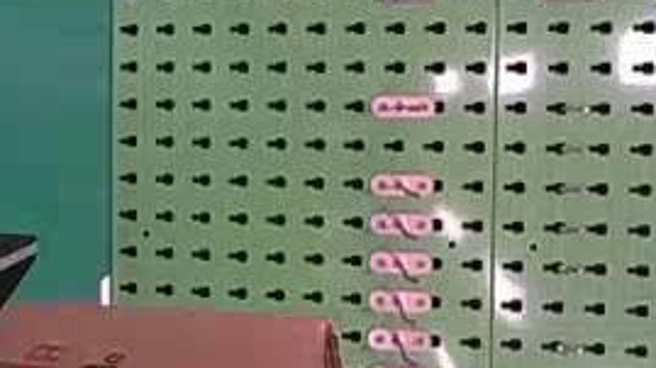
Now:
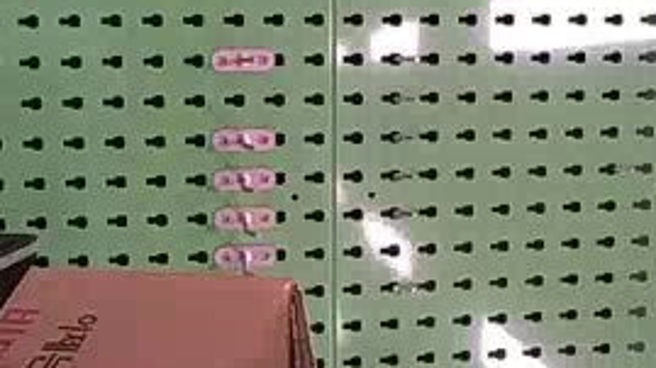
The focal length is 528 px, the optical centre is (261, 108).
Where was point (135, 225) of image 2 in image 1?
[292, 263]
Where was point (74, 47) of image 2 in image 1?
[242, 91]
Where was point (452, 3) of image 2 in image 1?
[626, 51]
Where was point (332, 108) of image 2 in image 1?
[493, 156]
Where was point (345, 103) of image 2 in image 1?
[506, 152]
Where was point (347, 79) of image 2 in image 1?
[509, 127]
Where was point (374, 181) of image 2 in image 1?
[536, 233]
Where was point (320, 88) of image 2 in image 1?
[481, 137]
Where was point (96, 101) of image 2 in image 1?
[260, 142]
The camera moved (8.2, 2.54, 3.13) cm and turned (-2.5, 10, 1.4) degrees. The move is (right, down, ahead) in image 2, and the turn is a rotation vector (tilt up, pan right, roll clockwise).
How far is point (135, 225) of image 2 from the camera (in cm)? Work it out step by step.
Same point in image 1: (292, 263)
Lens distortion: small
Without the rotation = (292, 263) rotated by (2.5, -10, -1.4) degrees = (203, 239)
Disparity in x = 203 - 135 = 68 px
Pixels from centre = 203 - 261 = -58 px
Depth = (focal length * move right - pixels from centre * move ahead) / disparity = (528 * 8.2 - (-58) * 3.13) / 68 = (4329.6 - (-181.54)) / 68 = 4511.14 / 68 = 66.3 cm
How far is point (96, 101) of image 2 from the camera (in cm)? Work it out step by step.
Same point in image 1: (260, 142)
Lens distortion: small
Without the rotation = (260, 142) rotated by (2.5, -10, -1.4) degrees = (168, 120)
Disparity in x = 168 - 96 = 72 px
Pixels from centre = 168 - 261 = -93 px
Depth = (focal length * move right - pixels from centre * move ahead) / disparity = (528 * 8.2 - (-93) * 3.13) / 72 = (4329.6 - (-291.09)) / 72 = 4620.69 / 72 = 64.2 cm
